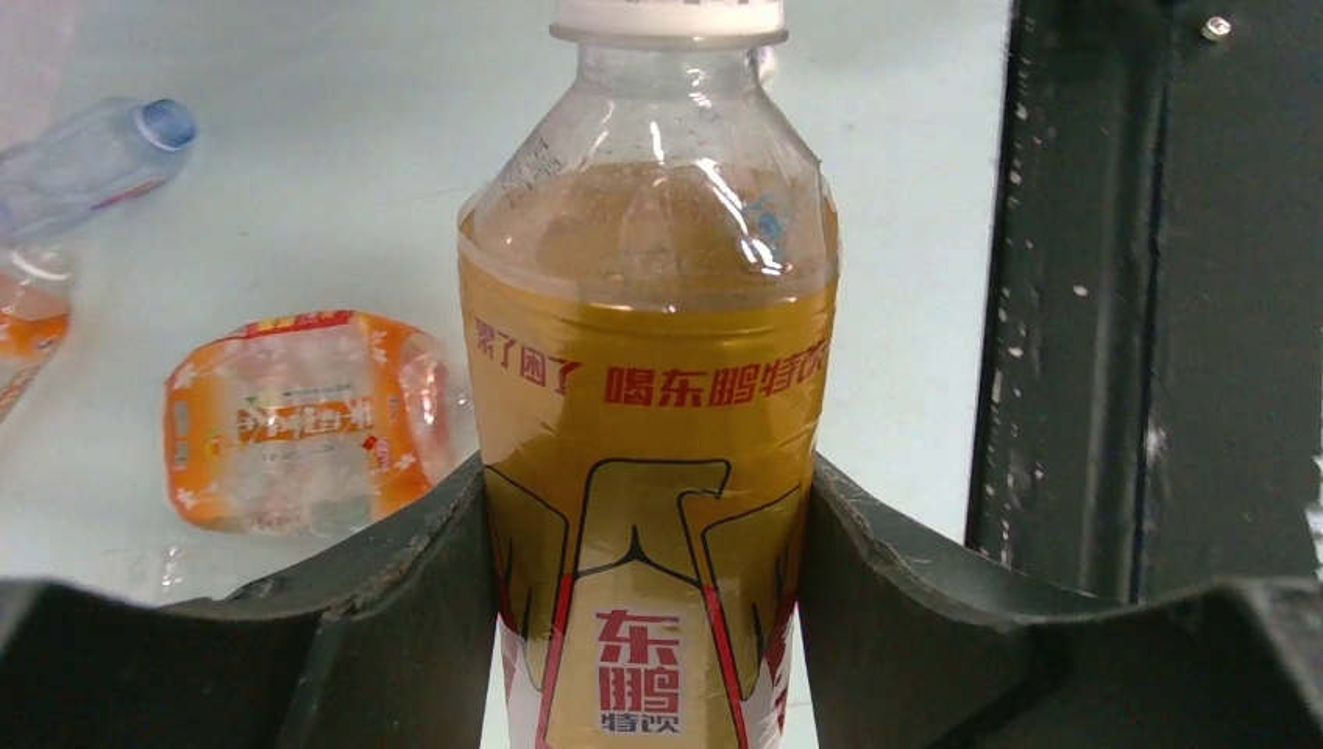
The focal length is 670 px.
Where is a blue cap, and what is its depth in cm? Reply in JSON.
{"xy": [167, 125], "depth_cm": 45.0}
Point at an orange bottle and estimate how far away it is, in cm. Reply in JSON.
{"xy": [649, 258], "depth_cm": 8.4}
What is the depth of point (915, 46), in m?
0.34
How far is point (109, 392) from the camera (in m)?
0.47
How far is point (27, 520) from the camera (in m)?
0.47
